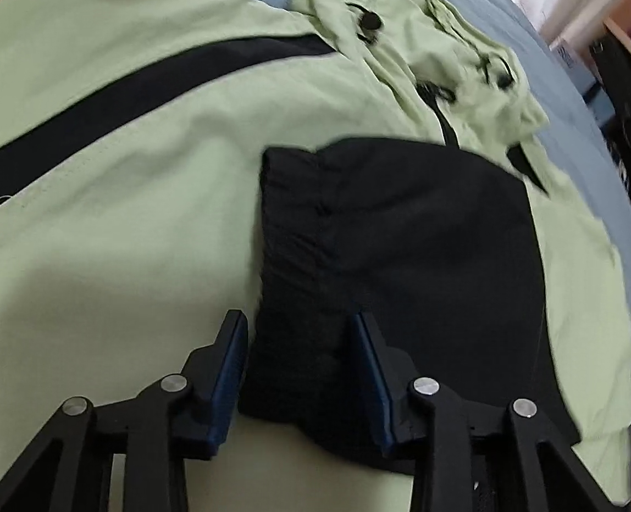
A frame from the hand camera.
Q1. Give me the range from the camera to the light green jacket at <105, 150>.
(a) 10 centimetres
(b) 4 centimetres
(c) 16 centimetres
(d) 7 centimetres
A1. (a)

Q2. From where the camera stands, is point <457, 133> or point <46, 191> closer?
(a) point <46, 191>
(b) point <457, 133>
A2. (a)

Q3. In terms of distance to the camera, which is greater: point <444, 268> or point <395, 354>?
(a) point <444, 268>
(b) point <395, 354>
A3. (a)

